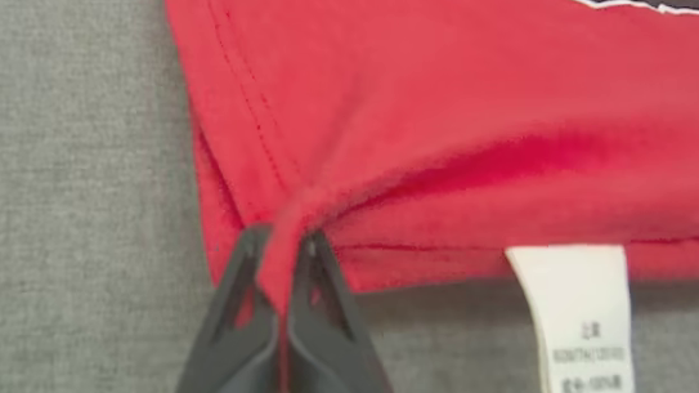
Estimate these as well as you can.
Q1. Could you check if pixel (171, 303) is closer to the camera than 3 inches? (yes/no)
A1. no

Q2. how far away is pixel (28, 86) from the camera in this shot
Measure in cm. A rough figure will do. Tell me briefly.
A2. Pixel (28, 86) has a depth from the camera of 16 centimeters.

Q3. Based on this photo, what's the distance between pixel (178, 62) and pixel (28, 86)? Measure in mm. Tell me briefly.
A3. Pixel (178, 62) and pixel (28, 86) are 40 millimeters apart.

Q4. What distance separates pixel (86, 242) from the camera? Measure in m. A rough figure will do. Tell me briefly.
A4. In this image, the depth of pixel (86, 242) is roughly 0.14 meters.

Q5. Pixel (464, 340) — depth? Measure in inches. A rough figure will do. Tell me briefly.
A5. From the lens, pixel (464, 340) is about 6 inches away.

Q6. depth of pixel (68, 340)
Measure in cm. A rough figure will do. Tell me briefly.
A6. Relative to the camera, pixel (68, 340) sits at a depth of 13 centimeters.

